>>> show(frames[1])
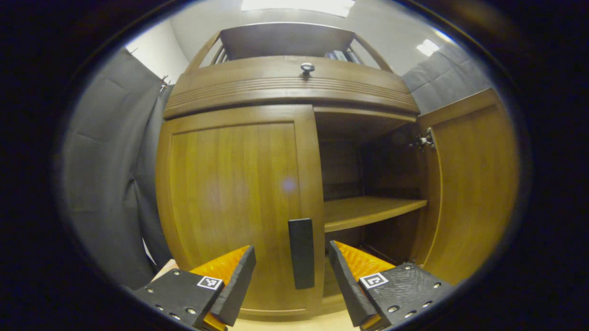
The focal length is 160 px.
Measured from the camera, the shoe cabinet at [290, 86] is two hundred eighty-one millimetres away.
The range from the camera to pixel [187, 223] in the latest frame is two hundred ten millimetres.
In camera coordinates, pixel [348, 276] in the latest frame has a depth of seventy-six millimetres.
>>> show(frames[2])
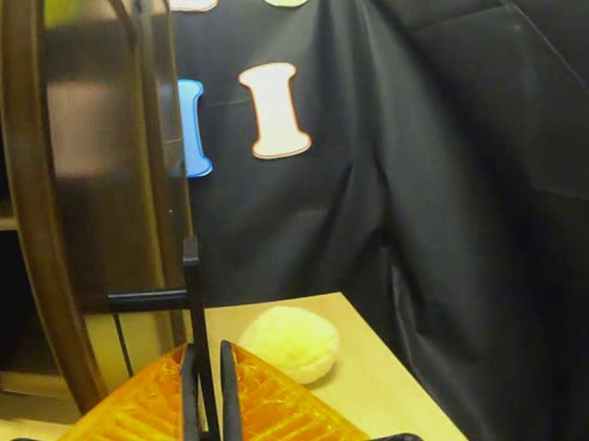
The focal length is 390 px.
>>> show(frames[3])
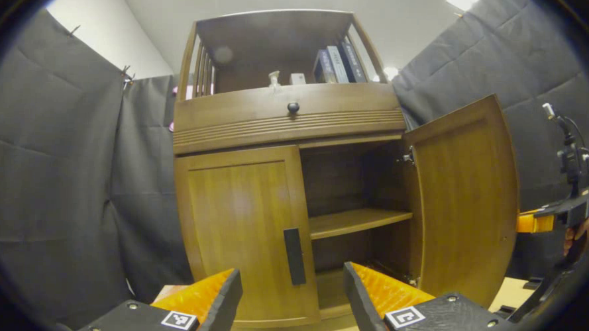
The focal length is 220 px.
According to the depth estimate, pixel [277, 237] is four hundred eighty millimetres from the camera.
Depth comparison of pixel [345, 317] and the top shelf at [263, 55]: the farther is the top shelf at [263, 55].
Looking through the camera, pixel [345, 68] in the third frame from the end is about three hundred sixteen millimetres away.
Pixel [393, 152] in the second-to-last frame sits one thousand seventeen millimetres from the camera.
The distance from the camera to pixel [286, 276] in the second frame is one thousand two hundred thirty-three millimetres.
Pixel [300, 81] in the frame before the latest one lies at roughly one thousand one hundred forty-five millimetres from the camera.
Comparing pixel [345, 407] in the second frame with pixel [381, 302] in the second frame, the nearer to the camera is pixel [345, 407] in the second frame.
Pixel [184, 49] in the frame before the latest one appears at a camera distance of one thousand twelve millimetres.
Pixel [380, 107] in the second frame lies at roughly one thousand forty-six millimetres from the camera.
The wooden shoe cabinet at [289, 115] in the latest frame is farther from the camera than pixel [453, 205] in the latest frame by one hundred seventy-four millimetres.
